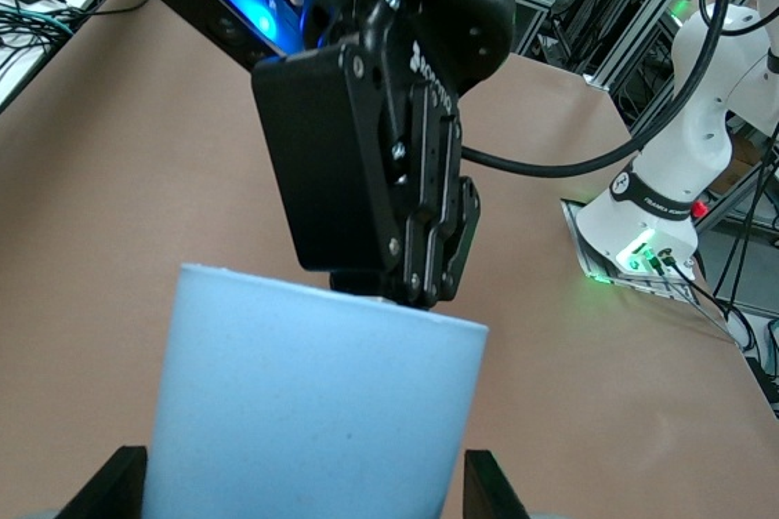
### What is the distance between the camera and the cup near column 310, row 442? No need to be exact.
approx. 122 millimetres

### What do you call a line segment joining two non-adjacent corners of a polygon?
A diagonal

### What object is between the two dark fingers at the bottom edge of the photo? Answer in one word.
Cup

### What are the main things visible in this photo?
Light blue cup, black gripper, white robot arm, cables, brown table

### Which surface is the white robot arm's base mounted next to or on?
The brown tabletop

### L/R offset to the cup near column 310, row 442 from the tips? No need to be exact.
3 millimetres to the right

